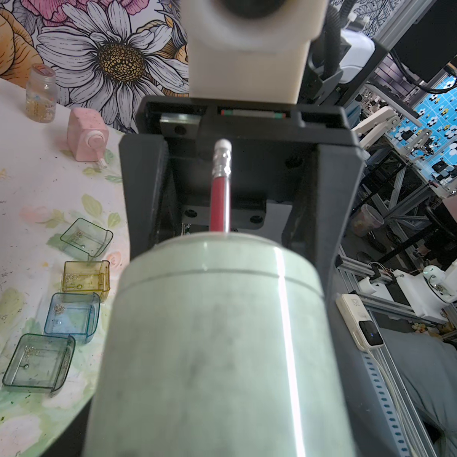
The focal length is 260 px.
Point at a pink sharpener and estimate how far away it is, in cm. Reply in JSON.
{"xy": [86, 126], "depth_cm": 47.9}
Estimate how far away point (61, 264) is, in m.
0.385
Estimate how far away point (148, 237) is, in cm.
10.1
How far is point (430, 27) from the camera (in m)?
0.650
